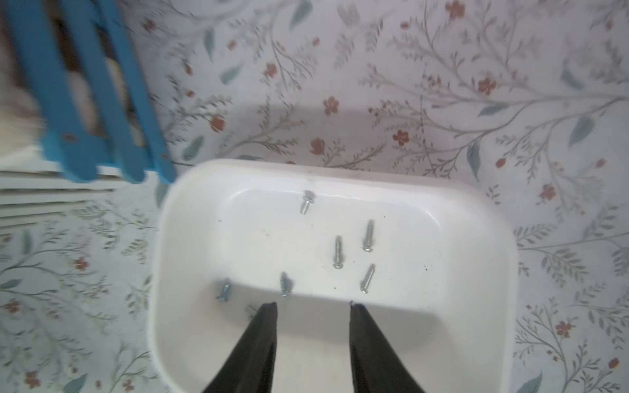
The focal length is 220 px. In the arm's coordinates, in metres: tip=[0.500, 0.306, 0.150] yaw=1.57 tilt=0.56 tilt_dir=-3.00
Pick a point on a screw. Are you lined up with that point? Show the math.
Screw: pixel (365, 283)
Spot straight below the gripper: (324, 261)
Gap right in the image: about 0.039 m
Gap up in the image: about -0.018 m
Image right, in the arm's axes = (cos(yaw), sin(yaw)) = (cos(1.57), sin(1.57)) = (0.001, 1.000)
Image up, in the arm's axes = (-sin(yaw), cos(yaw)) = (-1.000, 0.001)
Move = gap right * image right + gap up * image up = 0.039 * (0.001, 1.000) + (-0.018) * (-1.000, 0.001) = (0.018, 0.039) m
Target = tip + move = (0.500, 0.306) + (0.018, 0.039) = (0.518, 0.345) m
Length of the move = sqrt(0.018^2 + 0.039^2) = 0.043 m
Lined up (within 0.02 m)? 0.043 >= 0.02, so no
